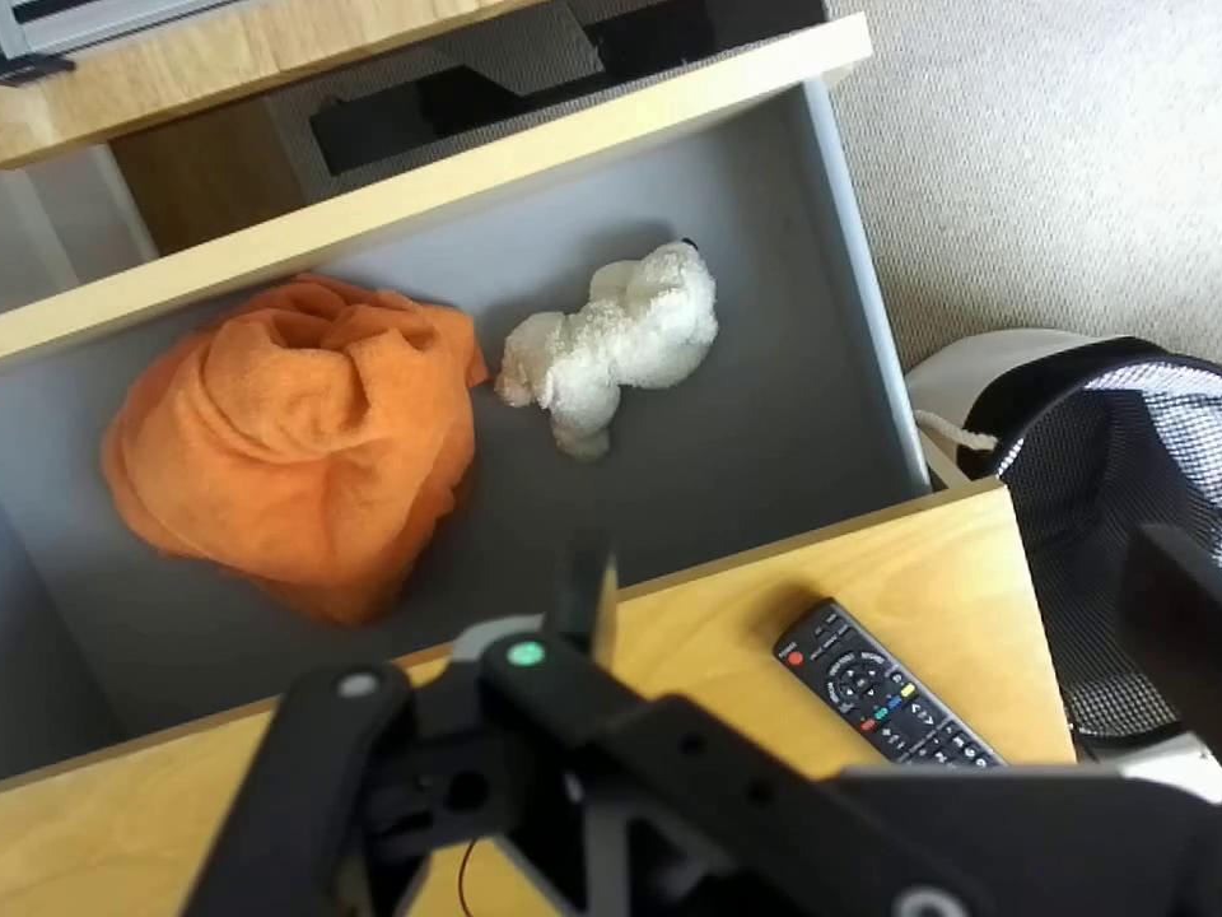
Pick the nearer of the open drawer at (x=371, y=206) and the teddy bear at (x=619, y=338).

The open drawer

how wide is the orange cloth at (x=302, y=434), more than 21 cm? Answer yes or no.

Yes

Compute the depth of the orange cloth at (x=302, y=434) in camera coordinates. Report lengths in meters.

0.639 m

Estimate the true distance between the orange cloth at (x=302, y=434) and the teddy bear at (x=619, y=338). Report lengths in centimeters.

22.8 cm

